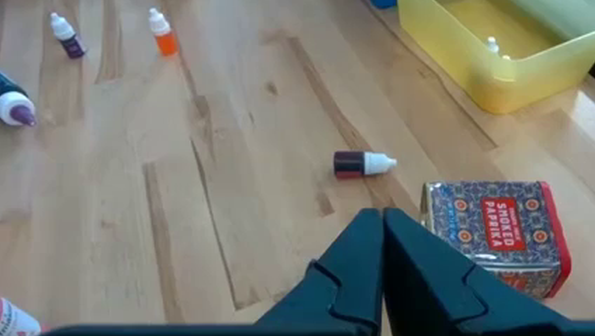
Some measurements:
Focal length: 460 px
Less than 1000 mm from the camera: is that where pixel (167, 49) is? (yes/no) -> Yes.
Less than 100 mm from the camera: is that where pixel (525, 280) is? (yes/no) -> No.
Less than 600 mm from the camera: is that where pixel (98, 272) is? (yes/no) -> Yes.
Less than 750 mm from the camera: is that where pixel (452, 139) is? (yes/no) -> Yes.
Less than 900 mm from the camera: is that where pixel (21, 160) is? (yes/no) -> Yes.
Less than 1000 mm from the camera: is that where pixel (222, 49) is? (yes/no) -> Yes.
how far is it pixel (222, 49) to pixel (490, 113)
I need it in mm. -> 277
Find the distance between pixel (490, 113) and the camera. I need it in mm. -> 383
